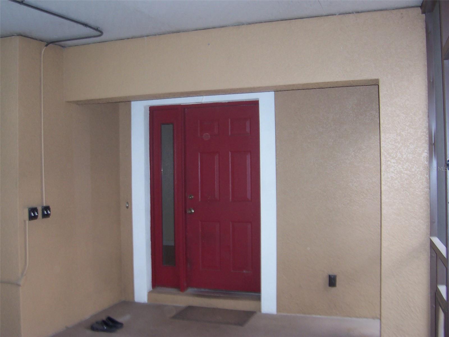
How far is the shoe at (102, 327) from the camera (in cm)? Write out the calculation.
Opposite edges: (89, 326), (117, 328)
Actual span across the line of sight ≈ 25.2 cm
Span in the image = sqrt((117 - 89)^2 + (328 - 326)^2) = 28 px
Focal length ≈ 480 px
Distance = focal length * actual span / span in the image = 480 * 25.2 / 28 = 432.0 cm
